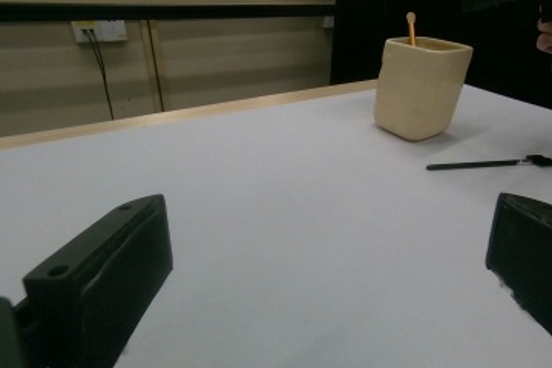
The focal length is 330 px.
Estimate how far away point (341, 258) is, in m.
0.240
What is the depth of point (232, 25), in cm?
149.2
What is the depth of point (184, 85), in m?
1.496
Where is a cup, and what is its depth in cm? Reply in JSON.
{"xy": [423, 69], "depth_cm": 36.7}
